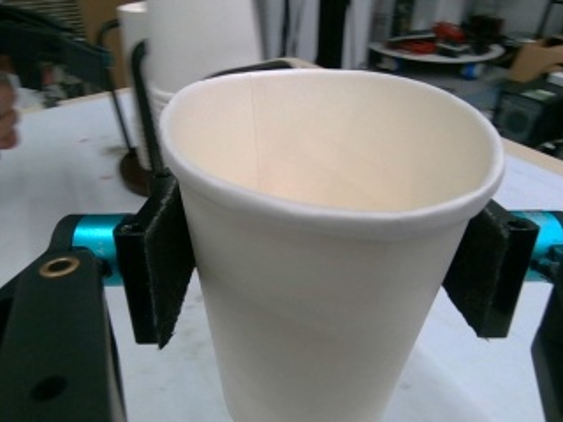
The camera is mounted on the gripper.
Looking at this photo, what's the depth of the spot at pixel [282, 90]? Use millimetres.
96 mm

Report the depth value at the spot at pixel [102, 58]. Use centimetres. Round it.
24 cm

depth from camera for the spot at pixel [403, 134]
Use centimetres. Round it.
9 cm

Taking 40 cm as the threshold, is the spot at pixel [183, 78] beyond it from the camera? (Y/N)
N

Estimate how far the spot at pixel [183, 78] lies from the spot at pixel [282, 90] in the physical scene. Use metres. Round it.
0.14 m

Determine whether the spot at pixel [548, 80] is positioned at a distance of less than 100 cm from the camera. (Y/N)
N

